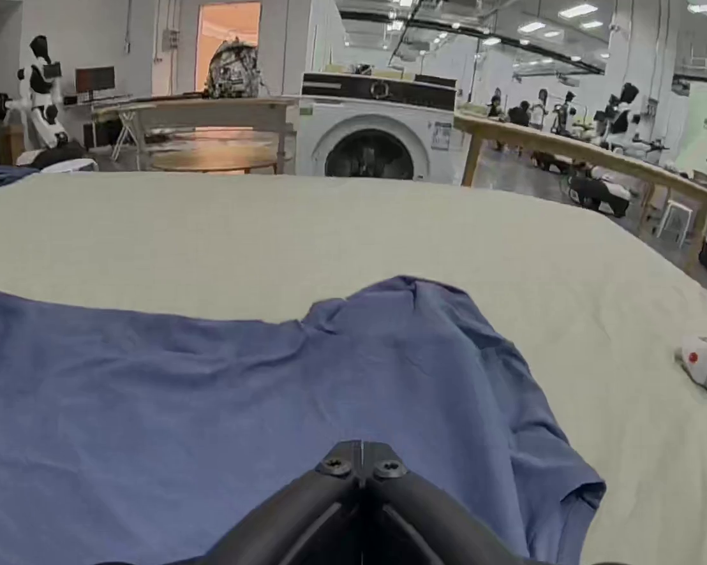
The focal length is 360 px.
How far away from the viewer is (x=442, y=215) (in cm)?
65.1

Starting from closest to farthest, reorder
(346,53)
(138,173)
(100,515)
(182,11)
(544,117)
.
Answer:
1. (100,515)
2. (138,173)
3. (182,11)
4. (544,117)
5. (346,53)

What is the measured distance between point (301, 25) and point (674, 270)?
6232 mm

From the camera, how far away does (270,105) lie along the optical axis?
51.67 inches

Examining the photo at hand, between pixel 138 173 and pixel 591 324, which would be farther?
pixel 138 173

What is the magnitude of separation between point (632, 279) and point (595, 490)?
1.505ft

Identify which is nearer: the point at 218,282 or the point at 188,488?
the point at 188,488

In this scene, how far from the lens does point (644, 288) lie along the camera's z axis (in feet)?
1.510

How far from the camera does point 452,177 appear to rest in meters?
1.366

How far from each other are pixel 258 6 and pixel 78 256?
21.008 ft

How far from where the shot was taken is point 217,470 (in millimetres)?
189

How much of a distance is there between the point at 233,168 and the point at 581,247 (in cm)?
136.2

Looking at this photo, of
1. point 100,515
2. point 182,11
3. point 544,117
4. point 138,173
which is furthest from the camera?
point 544,117

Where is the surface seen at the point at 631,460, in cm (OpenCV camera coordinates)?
(21.1, 13.5, 20.1)

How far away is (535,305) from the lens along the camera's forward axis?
1.281 feet

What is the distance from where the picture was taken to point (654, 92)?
13.513ft

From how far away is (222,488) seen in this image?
180mm

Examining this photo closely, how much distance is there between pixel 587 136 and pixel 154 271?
22.154 ft

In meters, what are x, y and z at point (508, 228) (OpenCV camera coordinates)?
(0.285, -0.100, 0.624)

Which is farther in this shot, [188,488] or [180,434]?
[180,434]

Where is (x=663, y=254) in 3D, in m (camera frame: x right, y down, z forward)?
(2.839, -0.269, 2.525)

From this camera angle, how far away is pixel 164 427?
8.16 inches

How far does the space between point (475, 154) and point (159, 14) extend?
5869mm
